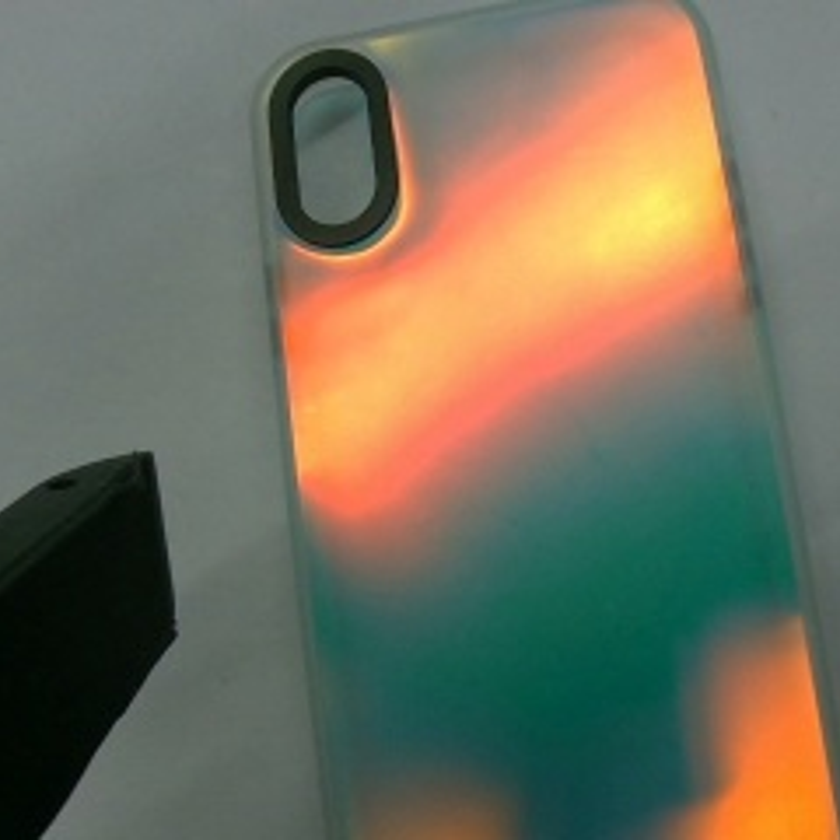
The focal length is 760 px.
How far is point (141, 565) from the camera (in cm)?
8.1
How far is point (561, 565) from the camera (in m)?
0.12
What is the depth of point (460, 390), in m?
0.12
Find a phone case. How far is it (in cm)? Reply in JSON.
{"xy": [561, 652], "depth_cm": 11.6}
